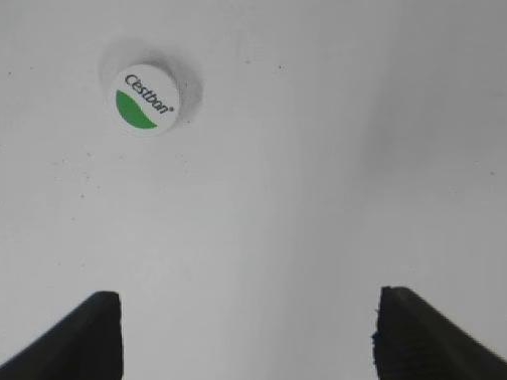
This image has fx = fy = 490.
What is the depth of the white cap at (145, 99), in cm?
19.9
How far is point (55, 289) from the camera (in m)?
0.24
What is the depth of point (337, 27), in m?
0.22
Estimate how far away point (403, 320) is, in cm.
10.2
